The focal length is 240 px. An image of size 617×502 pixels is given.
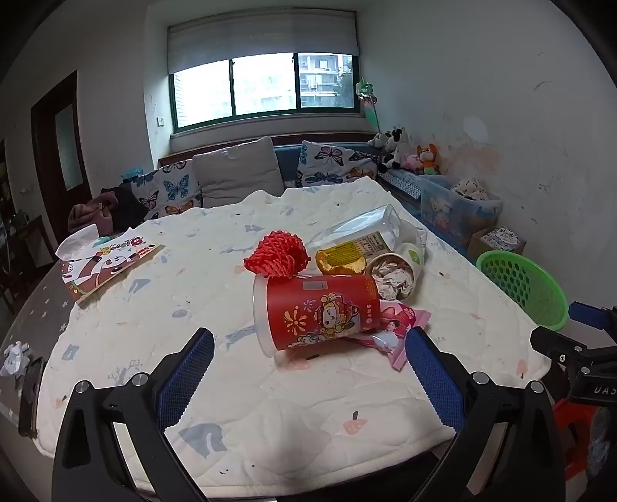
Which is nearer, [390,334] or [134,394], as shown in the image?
[134,394]

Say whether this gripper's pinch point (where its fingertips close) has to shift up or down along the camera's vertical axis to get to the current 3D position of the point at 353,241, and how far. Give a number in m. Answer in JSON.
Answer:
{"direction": "up", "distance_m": 0.062}

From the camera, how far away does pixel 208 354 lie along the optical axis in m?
0.10

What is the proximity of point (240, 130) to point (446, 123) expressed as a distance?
187.5cm

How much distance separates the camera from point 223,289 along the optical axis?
34.7 cm

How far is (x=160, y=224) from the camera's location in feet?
1.99

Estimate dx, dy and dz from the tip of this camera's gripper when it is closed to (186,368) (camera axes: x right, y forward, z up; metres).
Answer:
(-0.048, -0.051, -0.008)

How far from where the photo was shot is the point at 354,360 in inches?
9.34

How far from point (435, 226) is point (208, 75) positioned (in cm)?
258.2

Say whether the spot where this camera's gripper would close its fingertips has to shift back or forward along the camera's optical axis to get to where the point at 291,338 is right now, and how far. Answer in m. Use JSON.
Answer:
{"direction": "forward", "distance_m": 0.080}

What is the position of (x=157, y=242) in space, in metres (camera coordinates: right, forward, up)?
(-0.374, 0.504, 0.051)

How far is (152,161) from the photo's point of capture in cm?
154.8

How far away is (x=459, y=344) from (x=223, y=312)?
31.0cm

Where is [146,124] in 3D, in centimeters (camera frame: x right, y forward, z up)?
(-131.4, 135.2, 112.7)

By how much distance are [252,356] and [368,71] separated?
267.4 centimetres

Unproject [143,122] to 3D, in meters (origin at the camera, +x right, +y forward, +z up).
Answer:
(-1.337, 1.336, 1.137)

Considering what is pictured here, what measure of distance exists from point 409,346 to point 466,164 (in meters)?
1.47

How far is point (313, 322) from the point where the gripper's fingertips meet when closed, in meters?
0.08

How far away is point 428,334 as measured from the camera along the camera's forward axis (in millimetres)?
254

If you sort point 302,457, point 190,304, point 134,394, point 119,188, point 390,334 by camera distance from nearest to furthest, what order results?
point 134,394 < point 302,457 < point 390,334 < point 190,304 < point 119,188

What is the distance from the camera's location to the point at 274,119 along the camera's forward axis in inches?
82.01

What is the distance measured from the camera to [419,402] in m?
0.18

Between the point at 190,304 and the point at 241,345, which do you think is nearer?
the point at 241,345

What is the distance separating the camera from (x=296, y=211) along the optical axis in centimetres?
59.0

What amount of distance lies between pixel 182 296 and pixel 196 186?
1.47 meters

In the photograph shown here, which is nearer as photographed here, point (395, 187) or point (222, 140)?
point (395, 187)

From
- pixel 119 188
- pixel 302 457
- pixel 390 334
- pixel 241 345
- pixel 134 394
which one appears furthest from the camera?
pixel 119 188
